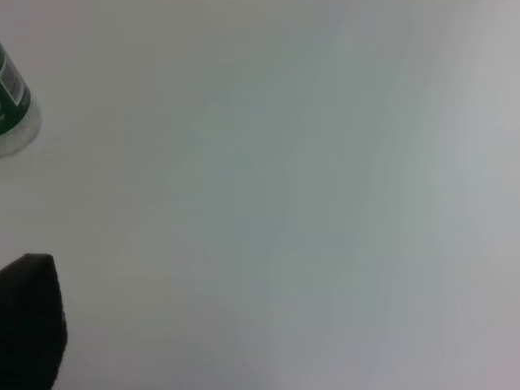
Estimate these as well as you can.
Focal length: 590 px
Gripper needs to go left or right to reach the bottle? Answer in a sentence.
It's left for the bottle.
